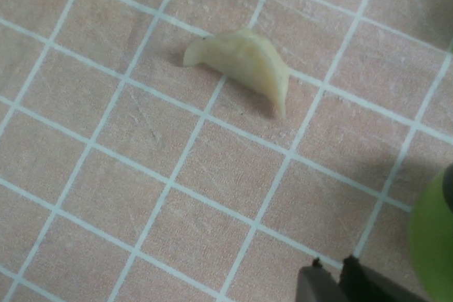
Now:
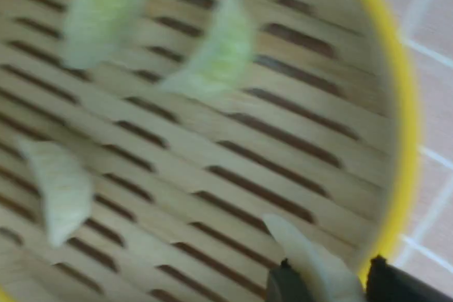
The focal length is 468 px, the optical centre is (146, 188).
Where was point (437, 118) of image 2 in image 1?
out of view
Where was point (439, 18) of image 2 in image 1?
out of view
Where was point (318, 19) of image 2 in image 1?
out of view
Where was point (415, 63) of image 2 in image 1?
out of view
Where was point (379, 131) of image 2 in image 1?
out of view
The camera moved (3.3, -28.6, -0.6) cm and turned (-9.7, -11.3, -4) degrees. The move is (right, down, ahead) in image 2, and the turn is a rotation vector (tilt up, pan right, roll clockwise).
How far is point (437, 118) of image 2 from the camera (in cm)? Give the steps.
Match in image 1: out of view, so can't triangulate
Depth ≈ 22.0 cm
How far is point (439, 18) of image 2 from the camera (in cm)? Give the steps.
Match in image 1: out of view, so can't triangulate
Depth ≈ 21.9 cm
